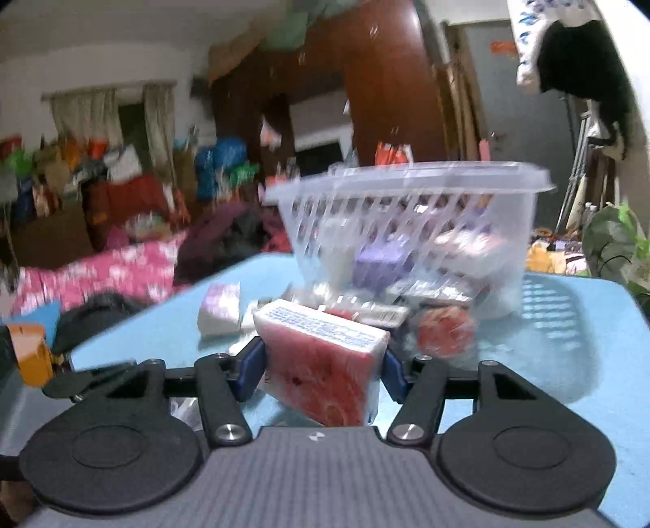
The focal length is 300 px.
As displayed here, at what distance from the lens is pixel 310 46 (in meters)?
2.289

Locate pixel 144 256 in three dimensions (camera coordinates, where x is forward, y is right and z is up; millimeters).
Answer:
(1542, -1042, 93)

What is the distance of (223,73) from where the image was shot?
9.699ft

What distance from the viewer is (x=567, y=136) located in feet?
5.449

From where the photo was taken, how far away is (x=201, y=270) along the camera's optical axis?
1204 millimetres

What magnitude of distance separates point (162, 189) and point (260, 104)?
4.825ft

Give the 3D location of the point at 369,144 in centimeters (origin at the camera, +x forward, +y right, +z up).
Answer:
(241.7, 38.7, 109.6)

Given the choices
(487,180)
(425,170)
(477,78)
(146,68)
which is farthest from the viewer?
(146,68)

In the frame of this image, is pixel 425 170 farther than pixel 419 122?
No

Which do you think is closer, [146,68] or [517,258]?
[517,258]

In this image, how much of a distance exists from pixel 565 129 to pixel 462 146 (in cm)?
96.9

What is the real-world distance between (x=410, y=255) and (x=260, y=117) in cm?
329.1

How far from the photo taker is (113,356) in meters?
0.278

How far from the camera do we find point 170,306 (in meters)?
0.388

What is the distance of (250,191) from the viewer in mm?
3180

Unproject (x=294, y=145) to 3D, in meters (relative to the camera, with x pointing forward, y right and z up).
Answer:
(3.415, -0.350, 1.536)

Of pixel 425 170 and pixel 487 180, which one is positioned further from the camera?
pixel 425 170

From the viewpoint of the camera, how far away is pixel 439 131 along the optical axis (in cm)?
203.5

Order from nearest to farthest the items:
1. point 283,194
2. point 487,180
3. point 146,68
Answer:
point 487,180, point 283,194, point 146,68

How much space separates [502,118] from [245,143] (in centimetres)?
268.8

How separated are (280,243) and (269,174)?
2.337m

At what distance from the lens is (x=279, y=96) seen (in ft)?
9.123

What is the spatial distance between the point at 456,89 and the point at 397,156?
883mm
